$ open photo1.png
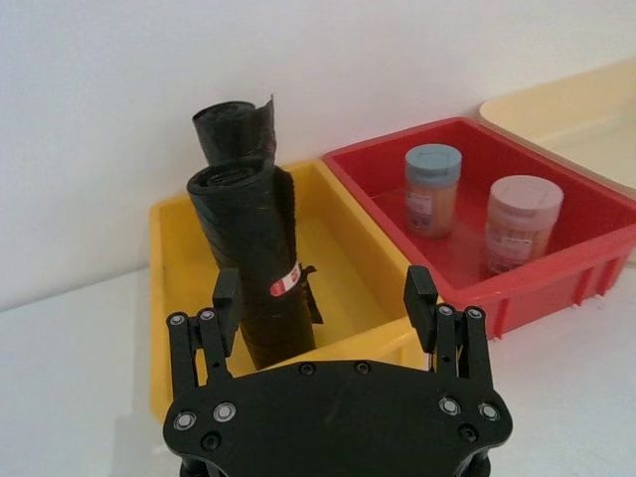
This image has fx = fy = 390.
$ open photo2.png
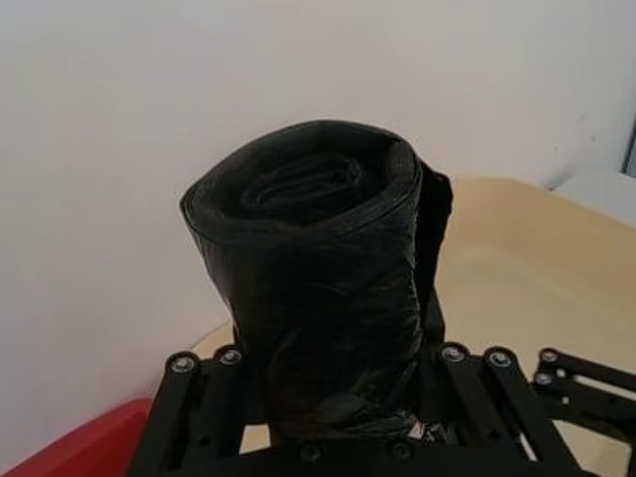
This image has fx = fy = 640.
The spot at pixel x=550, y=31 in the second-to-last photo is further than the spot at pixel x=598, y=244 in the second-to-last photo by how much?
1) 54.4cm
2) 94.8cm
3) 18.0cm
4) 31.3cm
3
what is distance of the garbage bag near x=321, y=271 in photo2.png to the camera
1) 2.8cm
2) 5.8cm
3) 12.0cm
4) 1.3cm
3
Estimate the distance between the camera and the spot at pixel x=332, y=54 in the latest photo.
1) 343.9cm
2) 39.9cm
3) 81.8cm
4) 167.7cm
2
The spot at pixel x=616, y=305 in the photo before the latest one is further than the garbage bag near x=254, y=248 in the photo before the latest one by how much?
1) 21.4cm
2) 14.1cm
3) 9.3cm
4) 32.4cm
3
